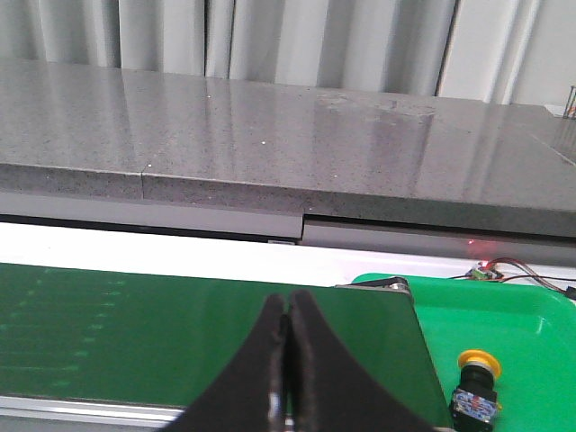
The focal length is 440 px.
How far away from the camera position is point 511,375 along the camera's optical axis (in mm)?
450

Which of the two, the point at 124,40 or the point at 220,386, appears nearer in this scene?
the point at 220,386

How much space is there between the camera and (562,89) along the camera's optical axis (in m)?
1.108

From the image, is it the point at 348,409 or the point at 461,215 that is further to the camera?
the point at 461,215

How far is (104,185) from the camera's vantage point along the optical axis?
1.931 feet

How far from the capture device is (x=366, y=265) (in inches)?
23.78

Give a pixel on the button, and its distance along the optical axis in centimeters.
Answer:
[476, 388], 39.6 centimeters

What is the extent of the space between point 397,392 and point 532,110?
969 millimetres

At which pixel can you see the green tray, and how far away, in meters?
(531, 334), 0.505 meters

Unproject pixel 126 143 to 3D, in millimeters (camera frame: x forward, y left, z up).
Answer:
(671, 239, 94)

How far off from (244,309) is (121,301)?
4.36 inches

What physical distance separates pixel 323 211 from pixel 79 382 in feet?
1.186

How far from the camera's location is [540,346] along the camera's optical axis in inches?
19.20

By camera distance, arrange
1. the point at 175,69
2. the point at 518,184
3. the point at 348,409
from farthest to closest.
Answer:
the point at 175,69 → the point at 518,184 → the point at 348,409

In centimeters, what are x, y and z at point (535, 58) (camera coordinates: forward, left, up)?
(107.3, -60.2, 35.4)

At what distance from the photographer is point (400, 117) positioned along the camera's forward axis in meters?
0.929

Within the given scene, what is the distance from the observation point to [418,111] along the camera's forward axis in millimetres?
984

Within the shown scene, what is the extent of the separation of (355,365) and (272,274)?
495 millimetres

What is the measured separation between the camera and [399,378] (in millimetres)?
353
